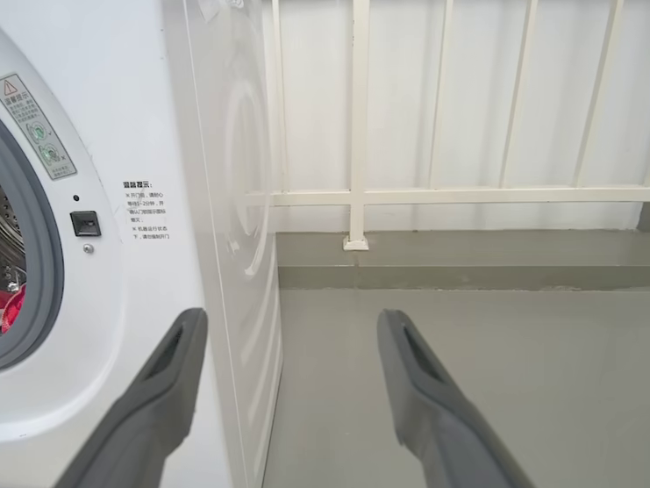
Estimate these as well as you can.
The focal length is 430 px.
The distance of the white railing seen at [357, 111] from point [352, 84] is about 0.14 m.
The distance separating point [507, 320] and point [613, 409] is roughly 0.32 m.
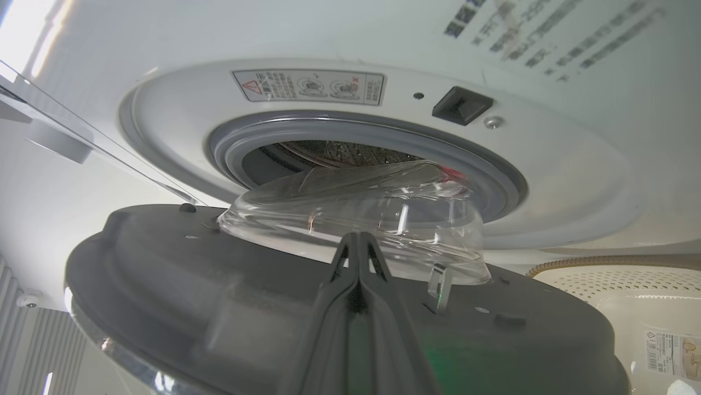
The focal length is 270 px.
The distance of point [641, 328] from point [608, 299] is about 0.07 m.
